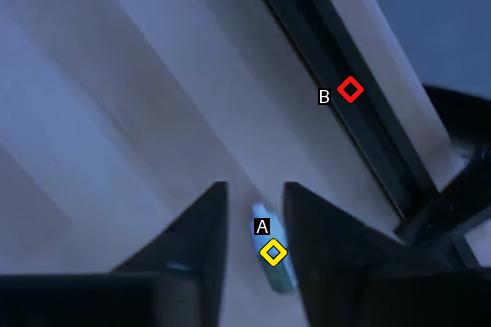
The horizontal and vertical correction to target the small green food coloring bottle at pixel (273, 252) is 1 inch to the right and 3 inches down.
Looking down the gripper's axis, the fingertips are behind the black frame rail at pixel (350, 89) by 2 inches.
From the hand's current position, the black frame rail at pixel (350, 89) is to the right.
